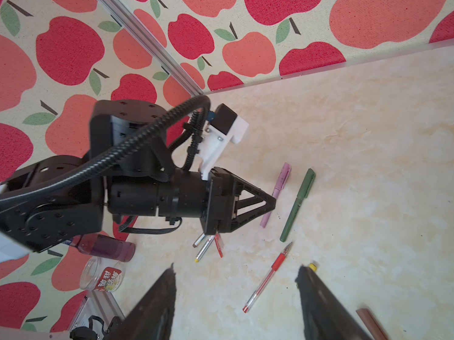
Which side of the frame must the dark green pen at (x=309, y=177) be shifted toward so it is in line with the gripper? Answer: left
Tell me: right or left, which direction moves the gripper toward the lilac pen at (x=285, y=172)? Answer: right
